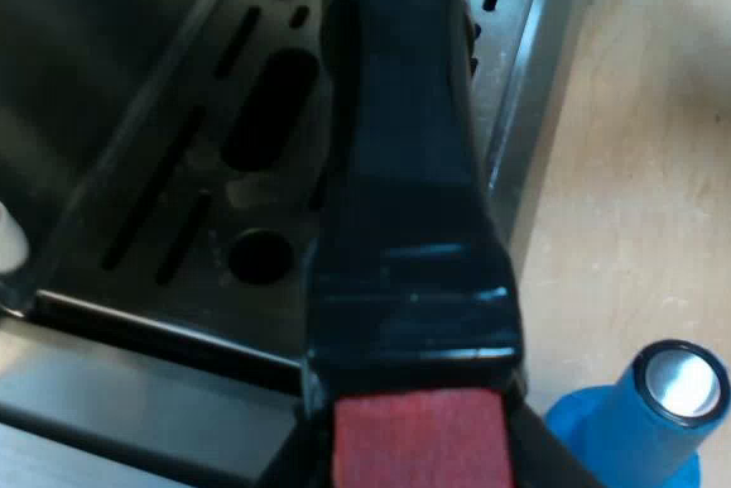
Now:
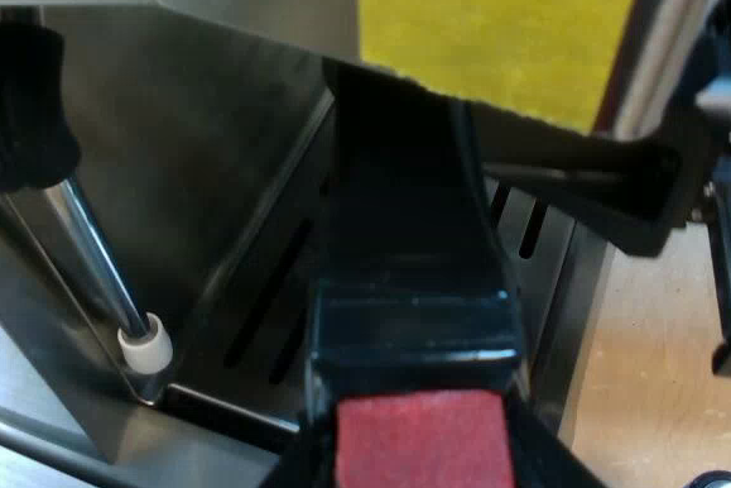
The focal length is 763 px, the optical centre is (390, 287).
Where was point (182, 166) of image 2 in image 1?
[19, 23]
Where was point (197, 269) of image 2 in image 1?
[63, 160]
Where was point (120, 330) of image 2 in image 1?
out of view
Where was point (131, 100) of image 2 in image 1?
out of view
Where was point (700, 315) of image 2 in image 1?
[652, 198]
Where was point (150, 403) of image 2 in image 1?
[19, 314]
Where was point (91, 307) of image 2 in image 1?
out of view
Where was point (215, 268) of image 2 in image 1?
[90, 162]
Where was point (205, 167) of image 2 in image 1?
[54, 31]
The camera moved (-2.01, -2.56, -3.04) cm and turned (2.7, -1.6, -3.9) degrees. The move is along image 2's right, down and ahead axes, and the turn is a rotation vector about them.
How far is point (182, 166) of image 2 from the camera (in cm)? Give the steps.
Same point in image 1: (19, 23)
Lens distortion: small
Without the rotation = (19, 23) rotated by (-2.7, 1.6, 3.9) degrees = (67, 43)
Disparity in y = 43 − 166 = -123 px
Pixels from centre = 43 − 287 = -244 px
Depth = (focal length × move down − pixels from centre × move ahead) ÷ disparity = (763 × (-2.56) − (-244) × (-3.04)) ÷ (-123) = (-1953.28 − 741.76) ÷ (-123) = -2695.04 ÷ (-123) = 21.9 cm
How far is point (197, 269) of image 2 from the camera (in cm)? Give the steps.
Same point in image 1: (63, 160)
Lens distortion: small
Without the rotation = (63, 160) rotated by (-2.7, 1.6, 3.9) degrees = (98, 177)
Disparity in x = 98 − 197 = -99 px
Pixels from centre = 98 − 390 = -292 px
Depth = (focal length × move right − pixels from centre × move ahead) ÷ disparity = (763 × (-2.01) − (-292) × (-3.04)) ÷ (-99) = (-1533.63 − 887.68) ÷ (-99) = -2421.31 ÷ (-99) = 24.5 cm
